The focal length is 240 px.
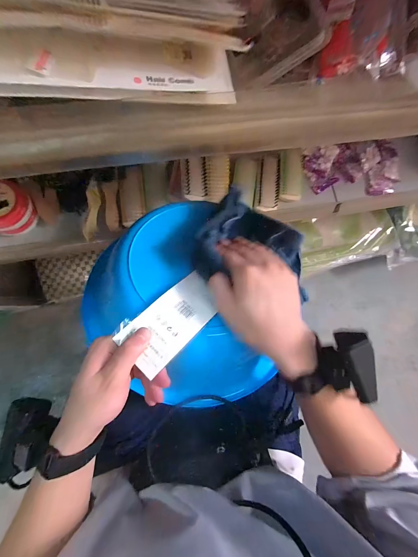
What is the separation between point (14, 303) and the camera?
2.357ft

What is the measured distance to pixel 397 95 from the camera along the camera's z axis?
0.239 meters

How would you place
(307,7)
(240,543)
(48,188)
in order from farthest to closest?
(48,188)
(240,543)
(307,7)

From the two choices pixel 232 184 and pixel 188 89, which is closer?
pixel 188 89

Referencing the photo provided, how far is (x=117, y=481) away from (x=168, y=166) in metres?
0.561

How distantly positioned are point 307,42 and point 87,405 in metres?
0.376

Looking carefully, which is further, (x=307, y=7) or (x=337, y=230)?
(x=337, y=230)

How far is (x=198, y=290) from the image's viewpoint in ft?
0.961

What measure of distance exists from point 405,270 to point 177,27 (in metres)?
1.210

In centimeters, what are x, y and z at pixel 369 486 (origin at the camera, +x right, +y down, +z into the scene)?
(17.3, 22.4, 25.8)

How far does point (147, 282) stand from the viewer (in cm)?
29.9

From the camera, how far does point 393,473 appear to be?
25.6 centimetres

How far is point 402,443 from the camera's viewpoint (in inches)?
42.77

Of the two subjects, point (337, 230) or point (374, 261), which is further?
point (374, 261)

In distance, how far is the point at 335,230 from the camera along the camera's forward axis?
3.016 feet

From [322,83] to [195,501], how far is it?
461mm

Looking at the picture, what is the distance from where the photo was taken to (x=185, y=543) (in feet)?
0.696

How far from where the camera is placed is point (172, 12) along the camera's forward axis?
0.188 metres

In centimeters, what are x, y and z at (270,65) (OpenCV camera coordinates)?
(5.6, -19.6, 21.9)

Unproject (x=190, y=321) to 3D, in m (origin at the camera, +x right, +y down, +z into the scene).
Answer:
(-0.021, 0.049, 0.271)

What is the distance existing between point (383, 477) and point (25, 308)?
93.6 centimetres

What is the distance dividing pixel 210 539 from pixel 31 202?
22.39 inches

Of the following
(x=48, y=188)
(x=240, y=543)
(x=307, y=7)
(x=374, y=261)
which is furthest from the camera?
(x=374, y=261)
